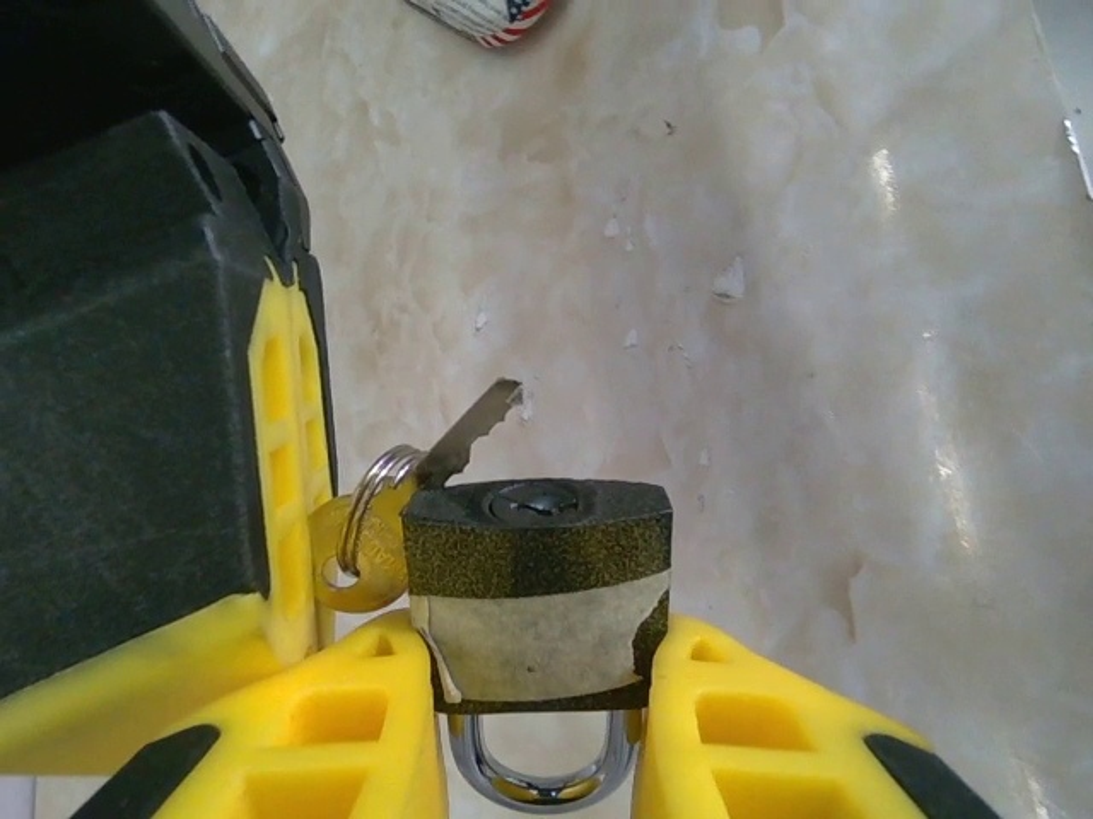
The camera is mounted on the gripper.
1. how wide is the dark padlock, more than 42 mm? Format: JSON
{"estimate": false}
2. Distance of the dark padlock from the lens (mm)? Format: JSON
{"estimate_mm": 77}
